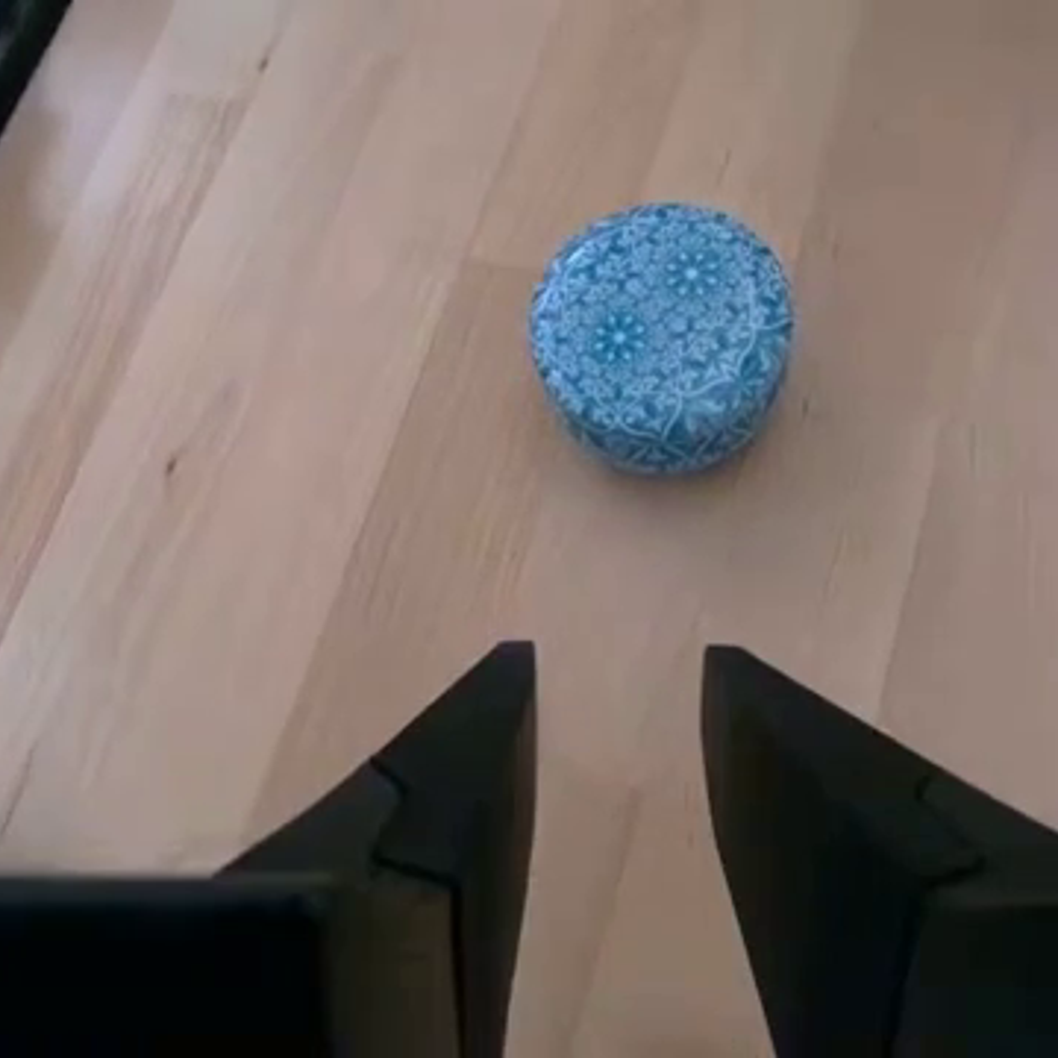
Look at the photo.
open gripper how much for the blue patterned holder seen at (665, 292) in mm? Answer: 59 millimetres
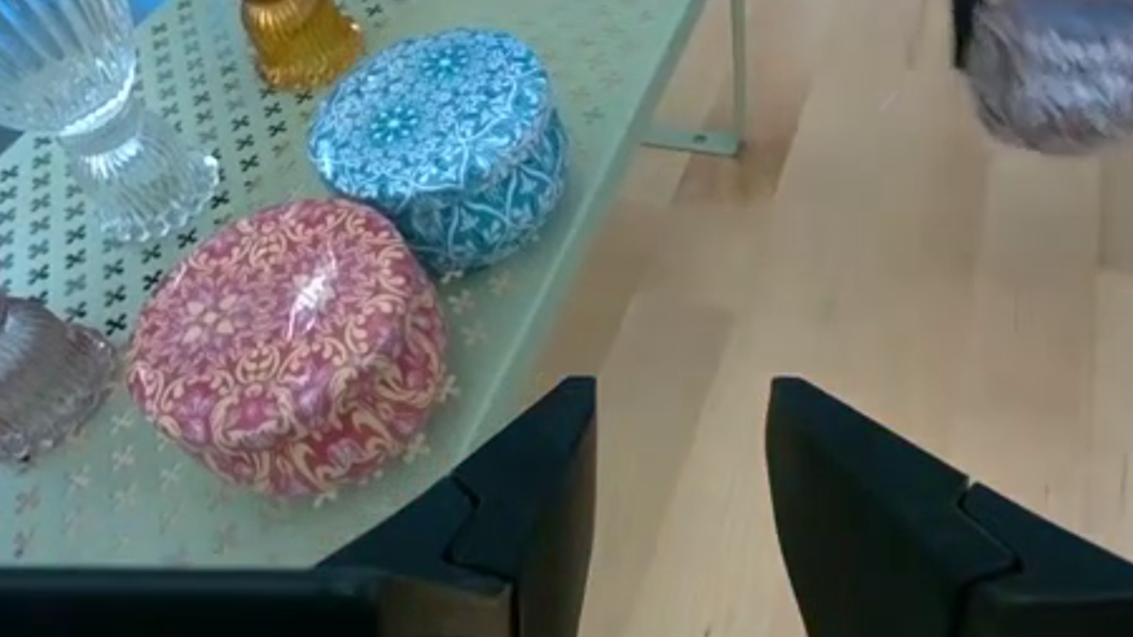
open gripper how much for the blue mosaic holder seen at (436, 144) in mm? Answer: 63 millimetres
